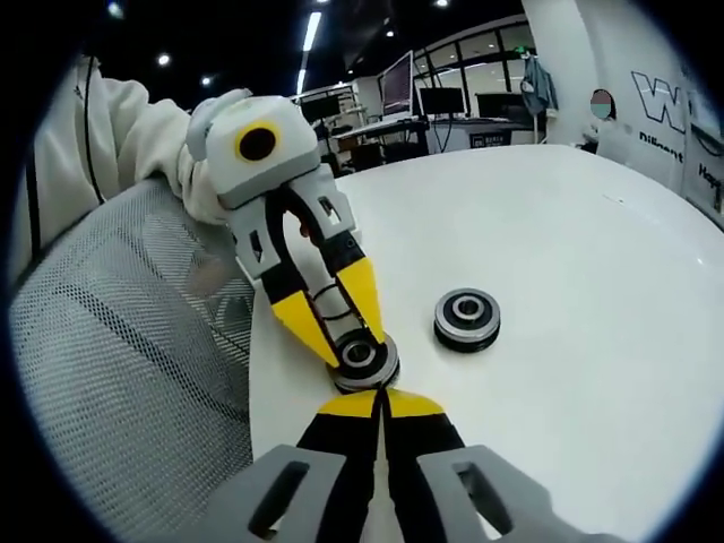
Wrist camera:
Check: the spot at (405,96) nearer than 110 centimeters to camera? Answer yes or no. yes
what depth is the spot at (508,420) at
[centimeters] 9.5
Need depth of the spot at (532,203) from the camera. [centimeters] 27.5
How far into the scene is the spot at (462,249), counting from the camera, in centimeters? 22.1
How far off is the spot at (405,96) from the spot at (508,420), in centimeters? 85.3
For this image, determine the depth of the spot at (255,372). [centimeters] 15.6
